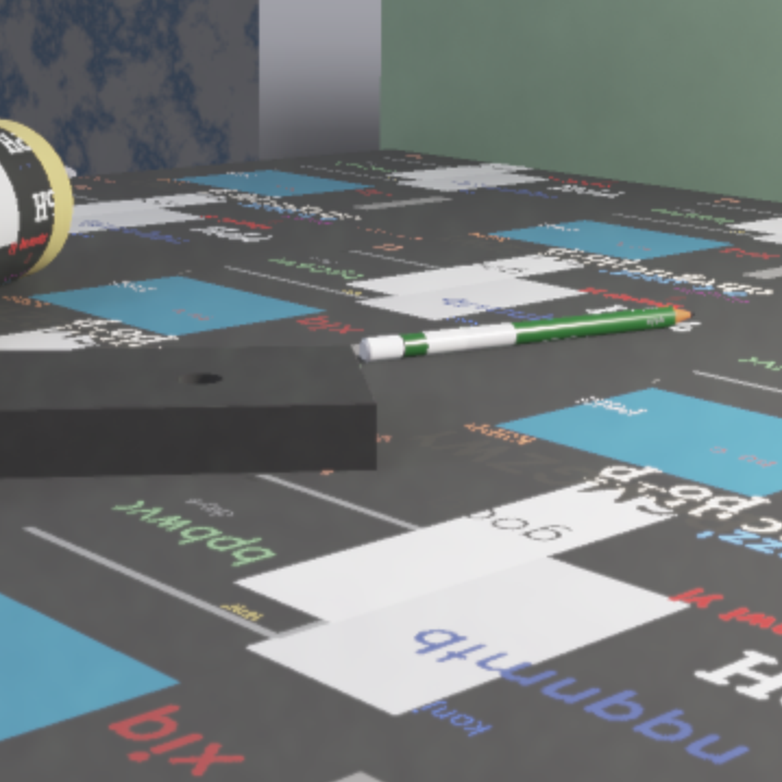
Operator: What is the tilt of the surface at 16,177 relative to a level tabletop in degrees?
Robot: 63 deg
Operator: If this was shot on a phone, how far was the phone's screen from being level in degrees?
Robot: 76 deg
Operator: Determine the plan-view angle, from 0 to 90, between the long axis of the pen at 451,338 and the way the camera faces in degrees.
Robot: 60 deg
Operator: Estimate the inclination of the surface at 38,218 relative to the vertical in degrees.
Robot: 4 deg
